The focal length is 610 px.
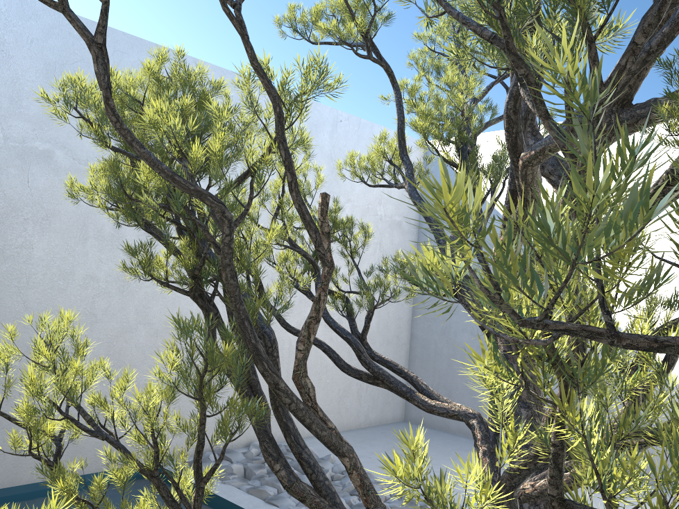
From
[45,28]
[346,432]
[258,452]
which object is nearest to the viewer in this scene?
[45,28]

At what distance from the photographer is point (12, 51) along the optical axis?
3.46 metres

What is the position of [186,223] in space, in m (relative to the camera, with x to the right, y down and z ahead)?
(-0.34, -0.07, 1.37)

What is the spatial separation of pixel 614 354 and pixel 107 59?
761mm

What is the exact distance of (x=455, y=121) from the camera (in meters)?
2.08

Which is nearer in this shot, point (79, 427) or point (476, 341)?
point (79, 427)

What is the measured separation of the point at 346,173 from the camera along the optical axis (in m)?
5.34

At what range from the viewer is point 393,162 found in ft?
6.75

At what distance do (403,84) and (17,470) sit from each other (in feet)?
9.94

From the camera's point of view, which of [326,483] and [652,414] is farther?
[326,483]

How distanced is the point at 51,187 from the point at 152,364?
1.27 m

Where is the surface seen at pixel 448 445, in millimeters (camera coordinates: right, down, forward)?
(927, 1615, 5096)

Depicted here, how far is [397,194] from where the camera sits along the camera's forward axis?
5827mm

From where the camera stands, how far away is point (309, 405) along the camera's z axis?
3.53ft

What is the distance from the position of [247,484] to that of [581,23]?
3618mm

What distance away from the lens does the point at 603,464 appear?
0.50 metres

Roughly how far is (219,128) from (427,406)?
1.16 meters

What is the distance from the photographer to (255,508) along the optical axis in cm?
335

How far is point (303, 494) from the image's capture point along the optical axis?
1304 millimetres

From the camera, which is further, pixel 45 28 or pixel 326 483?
pixel 45 28

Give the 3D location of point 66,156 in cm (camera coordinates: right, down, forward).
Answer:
(-160, -57, 366)

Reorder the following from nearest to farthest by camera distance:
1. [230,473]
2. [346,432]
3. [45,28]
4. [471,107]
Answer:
[471,107], [45,28], [230,473], [346,432]

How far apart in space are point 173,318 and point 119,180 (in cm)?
52
